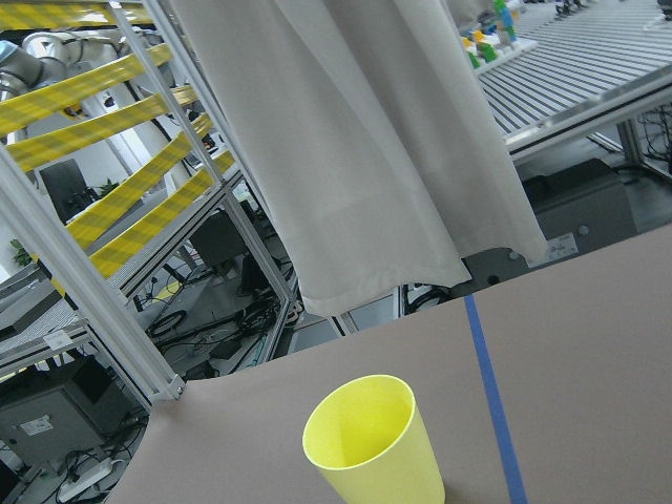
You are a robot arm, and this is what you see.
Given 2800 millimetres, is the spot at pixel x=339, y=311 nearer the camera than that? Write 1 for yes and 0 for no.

1

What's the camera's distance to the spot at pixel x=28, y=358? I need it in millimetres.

~1451 millimetres

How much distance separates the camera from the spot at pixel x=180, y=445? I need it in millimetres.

~537 millimetres

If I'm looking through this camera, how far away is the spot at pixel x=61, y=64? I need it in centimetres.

~180.7 centimetres

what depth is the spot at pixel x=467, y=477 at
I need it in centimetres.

~34.2 centimetres

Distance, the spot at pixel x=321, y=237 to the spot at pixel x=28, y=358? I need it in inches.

~39.4 inches

